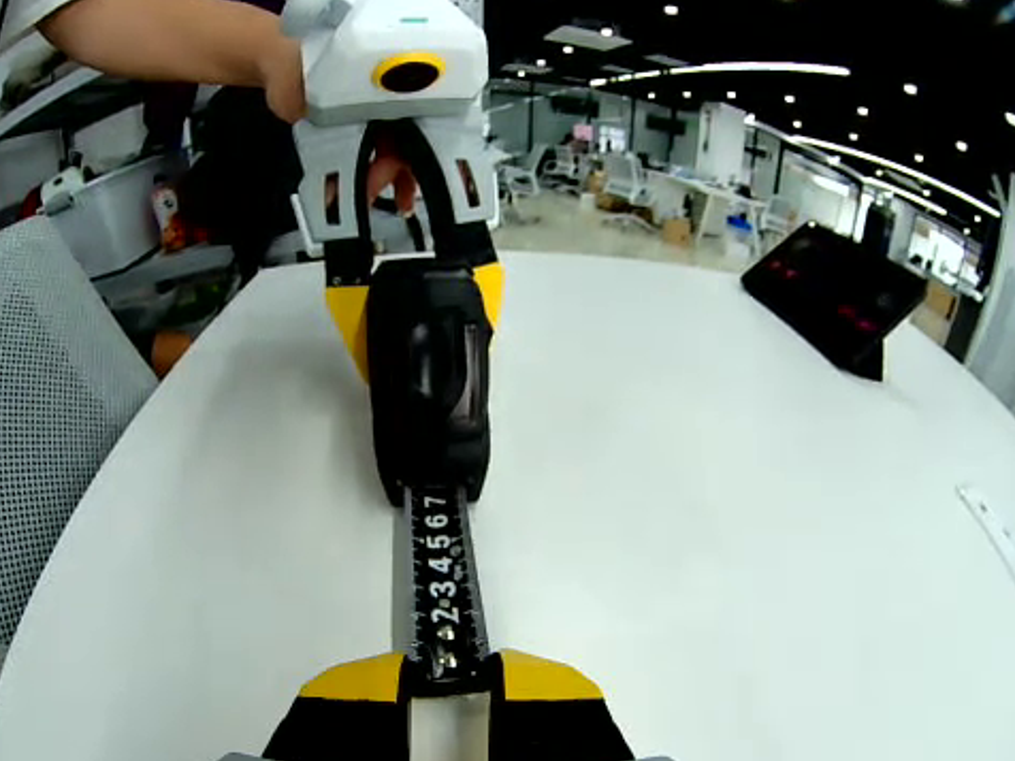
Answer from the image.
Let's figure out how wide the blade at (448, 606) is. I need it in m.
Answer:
0.021 m
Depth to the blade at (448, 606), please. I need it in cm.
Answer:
13.0 cm
